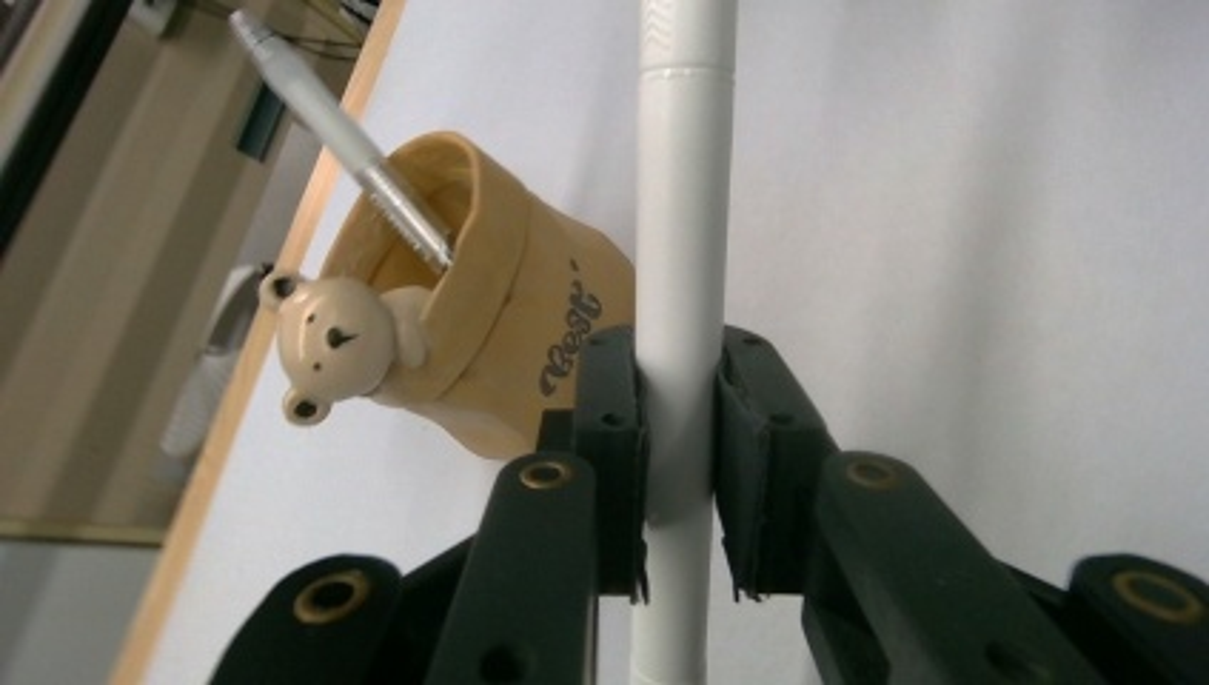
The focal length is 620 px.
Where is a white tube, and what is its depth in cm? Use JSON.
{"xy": [685, 92], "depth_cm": 8.0}
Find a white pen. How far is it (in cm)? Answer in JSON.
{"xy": [292, 78], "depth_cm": 17.6}
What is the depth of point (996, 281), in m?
0.150
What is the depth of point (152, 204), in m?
1.219
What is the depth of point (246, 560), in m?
0.313
